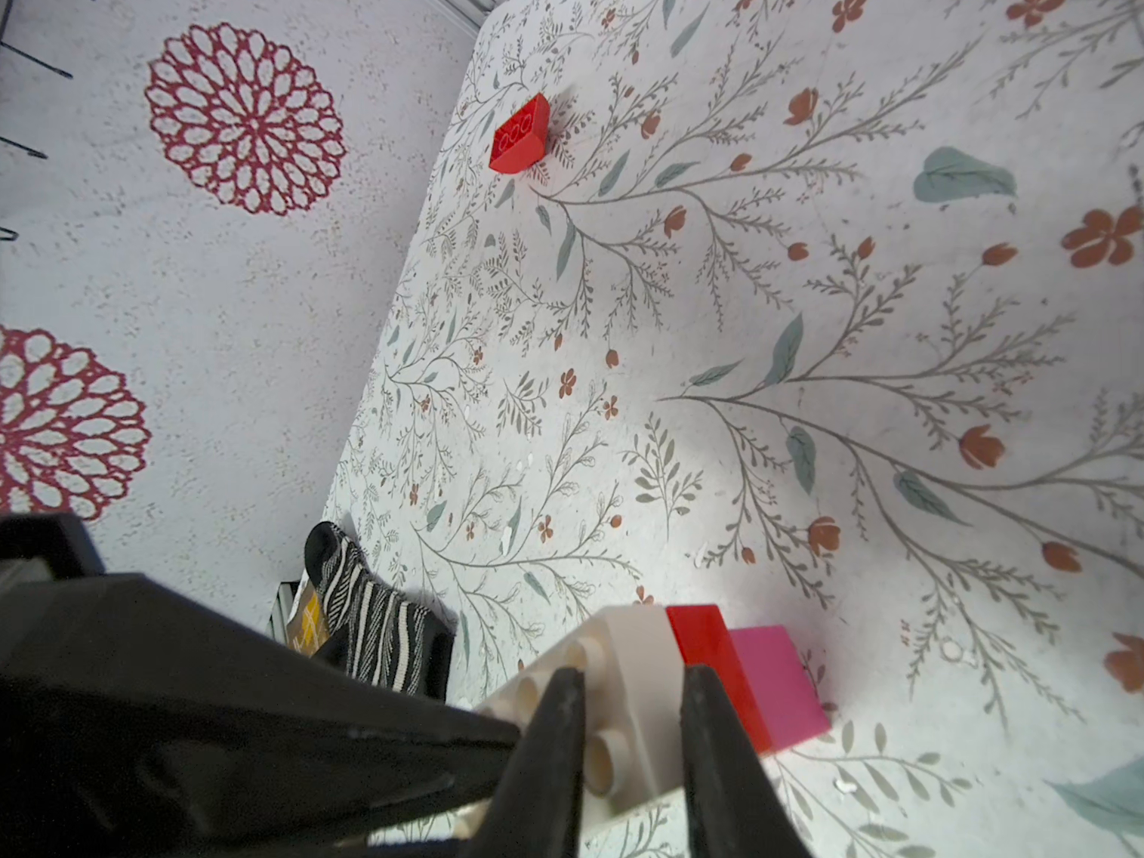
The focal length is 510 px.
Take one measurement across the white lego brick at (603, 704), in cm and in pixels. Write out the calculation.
True size ~ 3.3 cm
Edge pixels: (556, 644), (671, 790)
Size in pixels = sqrt((671 - 556)**2 + (790 - 644)**2) = 186 px
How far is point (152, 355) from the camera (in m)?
0.54
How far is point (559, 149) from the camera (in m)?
0.38
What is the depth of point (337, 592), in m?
0.49
